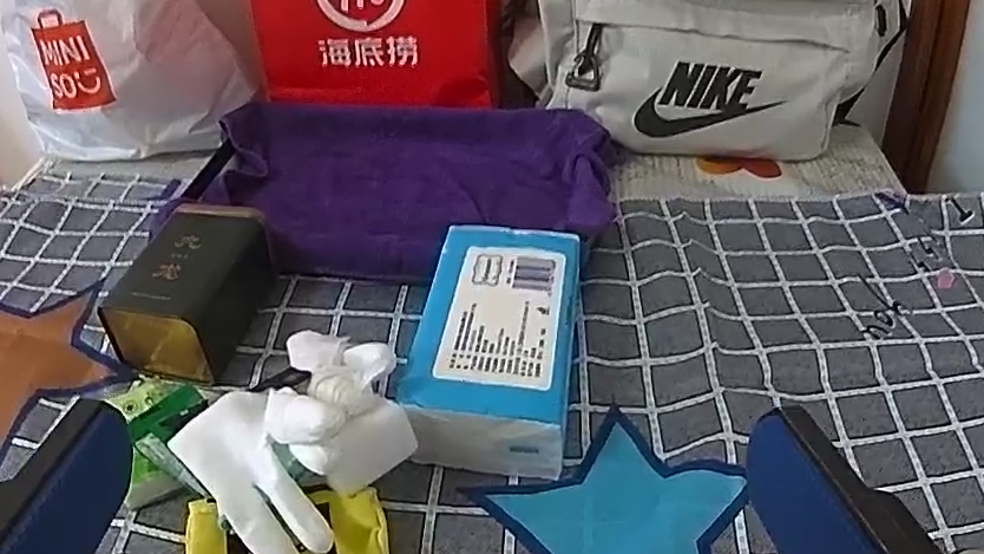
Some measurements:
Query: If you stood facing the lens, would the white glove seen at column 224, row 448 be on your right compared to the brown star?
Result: no
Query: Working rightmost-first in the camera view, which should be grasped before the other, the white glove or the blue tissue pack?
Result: the blue tissue pack
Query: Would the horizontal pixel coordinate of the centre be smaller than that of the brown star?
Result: no
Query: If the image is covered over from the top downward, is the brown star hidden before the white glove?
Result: yes
